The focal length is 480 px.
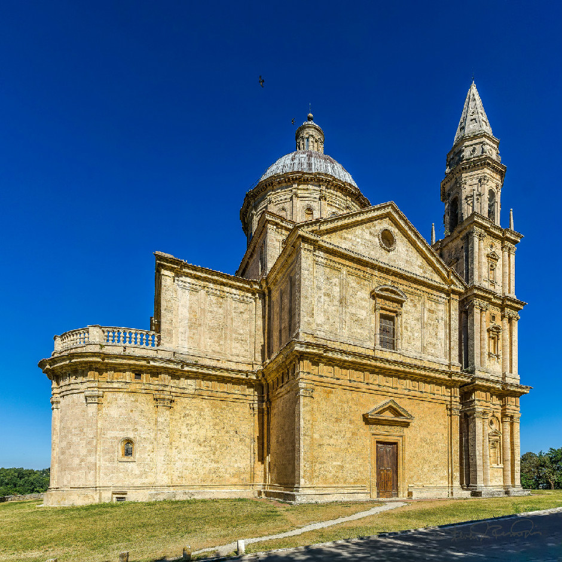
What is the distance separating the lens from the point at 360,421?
2161 centimetres

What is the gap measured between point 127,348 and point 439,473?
16.2 metres

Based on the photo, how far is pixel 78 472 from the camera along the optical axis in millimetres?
20484

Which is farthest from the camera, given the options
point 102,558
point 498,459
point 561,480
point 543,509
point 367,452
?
point 561,480

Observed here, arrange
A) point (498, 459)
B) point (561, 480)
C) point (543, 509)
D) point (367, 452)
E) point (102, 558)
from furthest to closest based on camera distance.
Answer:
point (561, 480) → point (498, 459) → point (367, 452) → point (543, 509) → point (102, 558)

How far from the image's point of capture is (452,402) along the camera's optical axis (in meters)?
24.7

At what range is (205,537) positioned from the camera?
11.9 meters

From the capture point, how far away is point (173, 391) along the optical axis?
73.9ft

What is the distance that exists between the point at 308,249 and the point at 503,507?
13.0m

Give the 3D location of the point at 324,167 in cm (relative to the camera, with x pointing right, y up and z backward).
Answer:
(324, 847, -3591)

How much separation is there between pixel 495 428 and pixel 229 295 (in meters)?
16.6

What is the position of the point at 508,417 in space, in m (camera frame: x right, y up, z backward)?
(13.06, -7.81, -27.58)

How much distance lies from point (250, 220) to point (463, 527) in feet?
89.7

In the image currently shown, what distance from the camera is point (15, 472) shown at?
7750 centimetres

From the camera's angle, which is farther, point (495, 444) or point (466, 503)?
point (495, 444)

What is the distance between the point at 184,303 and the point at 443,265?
14247 millimetres

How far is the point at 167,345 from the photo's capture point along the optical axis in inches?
909

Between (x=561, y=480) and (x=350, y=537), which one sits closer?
(x=350, y=537)

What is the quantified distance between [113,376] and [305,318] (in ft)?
29.6

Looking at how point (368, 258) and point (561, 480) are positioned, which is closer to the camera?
point (368, 258)

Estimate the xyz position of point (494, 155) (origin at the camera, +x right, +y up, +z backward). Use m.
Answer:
(14.37, 8.44, -32.38)

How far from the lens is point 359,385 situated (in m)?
22.0

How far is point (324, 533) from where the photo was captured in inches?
475
